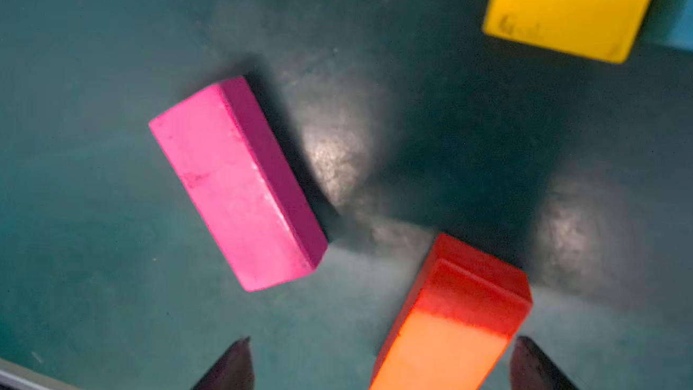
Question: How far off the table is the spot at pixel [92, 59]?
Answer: ~0.0 in

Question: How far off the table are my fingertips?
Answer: ~1.3 in

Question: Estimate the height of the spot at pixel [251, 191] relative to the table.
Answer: ~0.6 in

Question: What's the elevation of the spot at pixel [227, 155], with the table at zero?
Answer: ~0.6 in

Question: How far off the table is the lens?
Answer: ~4.1 in

